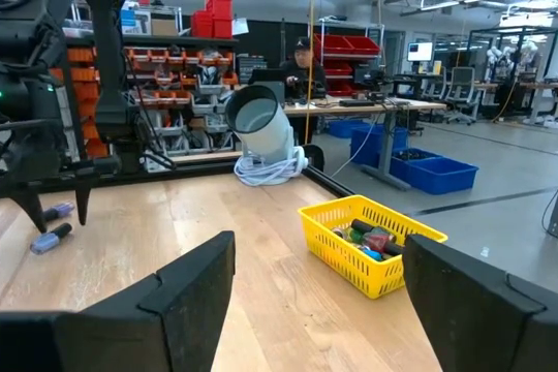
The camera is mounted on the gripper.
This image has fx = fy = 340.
How far away from the fingertips is the yellow tray at (377,277)?
approximately 25.9 centimetres

